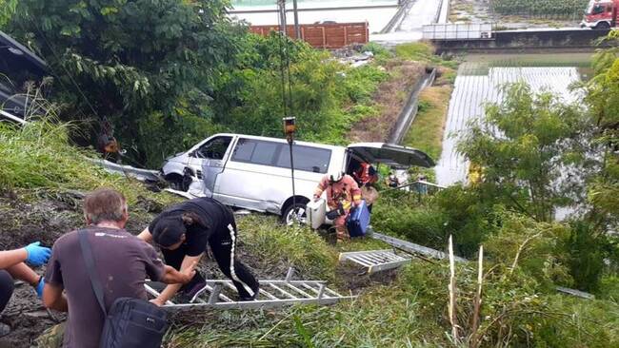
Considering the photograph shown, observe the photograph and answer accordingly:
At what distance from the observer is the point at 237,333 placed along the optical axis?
4480 mm

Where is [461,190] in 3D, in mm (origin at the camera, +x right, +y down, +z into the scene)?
(2621, 288, 10711)

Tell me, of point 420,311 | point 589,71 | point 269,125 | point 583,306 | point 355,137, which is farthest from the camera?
point 589,71

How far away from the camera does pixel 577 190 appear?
9867 mm

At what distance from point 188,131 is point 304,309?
953cm

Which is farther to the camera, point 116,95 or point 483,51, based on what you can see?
point 483,51

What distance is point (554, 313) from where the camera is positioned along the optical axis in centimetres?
457

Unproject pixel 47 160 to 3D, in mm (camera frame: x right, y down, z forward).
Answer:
(-3355, -177, 7938)

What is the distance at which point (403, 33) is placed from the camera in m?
38.9

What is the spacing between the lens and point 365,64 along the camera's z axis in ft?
97.2

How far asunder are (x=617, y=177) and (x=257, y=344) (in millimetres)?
6825

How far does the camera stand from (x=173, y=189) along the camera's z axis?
10766 mm

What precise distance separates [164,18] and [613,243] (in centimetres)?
888

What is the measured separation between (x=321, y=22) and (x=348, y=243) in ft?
100

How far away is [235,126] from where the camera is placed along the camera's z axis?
16.2 m

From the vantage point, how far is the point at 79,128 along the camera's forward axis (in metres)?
11.7

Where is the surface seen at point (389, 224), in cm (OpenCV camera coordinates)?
(149, 95, 1152)

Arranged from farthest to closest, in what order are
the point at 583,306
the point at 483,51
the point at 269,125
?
1. the point at 483,51
2. the point at 269,125
3. the point at 583,306

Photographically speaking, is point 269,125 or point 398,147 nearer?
point 398,147

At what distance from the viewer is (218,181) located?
11180 mm

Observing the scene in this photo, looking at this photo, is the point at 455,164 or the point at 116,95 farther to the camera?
the point at 455,164

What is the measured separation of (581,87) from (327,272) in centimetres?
564

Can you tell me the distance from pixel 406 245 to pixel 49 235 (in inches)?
223
